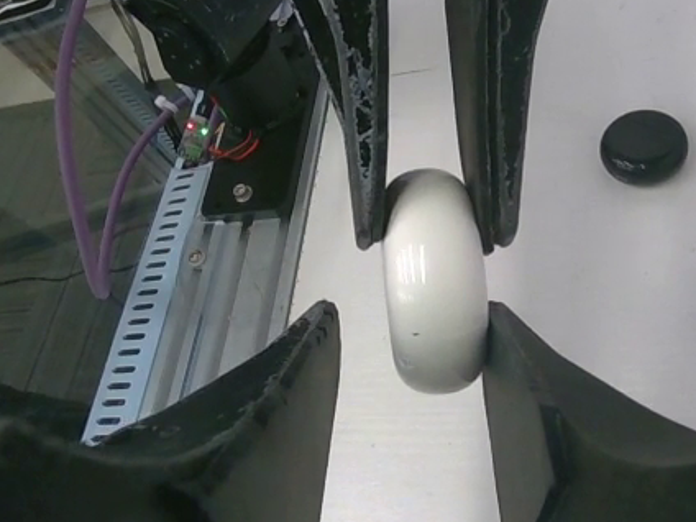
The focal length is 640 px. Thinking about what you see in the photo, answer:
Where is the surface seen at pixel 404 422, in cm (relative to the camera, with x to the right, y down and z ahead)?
(3.1, 8.7, 34.5)

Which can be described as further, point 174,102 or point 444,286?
point 174,102

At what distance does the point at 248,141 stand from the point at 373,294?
168 mm

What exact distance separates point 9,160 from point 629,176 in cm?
57.5

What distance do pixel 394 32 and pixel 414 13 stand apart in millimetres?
22

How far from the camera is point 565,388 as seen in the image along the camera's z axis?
91 millimetres

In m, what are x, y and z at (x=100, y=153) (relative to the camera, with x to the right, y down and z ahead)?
(-0.214, -0.094, 0.578)

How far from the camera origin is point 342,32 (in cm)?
10.9

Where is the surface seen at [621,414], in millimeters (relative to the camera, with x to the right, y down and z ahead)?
(36, 20, 80)

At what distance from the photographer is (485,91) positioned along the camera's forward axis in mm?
113

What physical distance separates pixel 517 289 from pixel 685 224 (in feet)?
0.33

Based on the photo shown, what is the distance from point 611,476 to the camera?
51 millimetres

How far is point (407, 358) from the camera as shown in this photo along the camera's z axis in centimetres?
12.6

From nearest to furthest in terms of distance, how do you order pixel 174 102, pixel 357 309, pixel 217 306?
pixel 357 309 → pixel 217 306 → pixel 174 102

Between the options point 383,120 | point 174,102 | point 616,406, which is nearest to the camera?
point 616,406

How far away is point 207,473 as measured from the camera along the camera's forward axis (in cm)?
5.6

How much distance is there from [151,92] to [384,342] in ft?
1.17

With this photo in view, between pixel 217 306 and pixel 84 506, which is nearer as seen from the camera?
pixel 84 506

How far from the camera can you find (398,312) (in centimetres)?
12.4

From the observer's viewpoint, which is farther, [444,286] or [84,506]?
[444,286]

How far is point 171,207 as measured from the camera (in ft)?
1.63

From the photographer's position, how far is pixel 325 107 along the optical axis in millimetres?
485

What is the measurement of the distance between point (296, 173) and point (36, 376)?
237mm
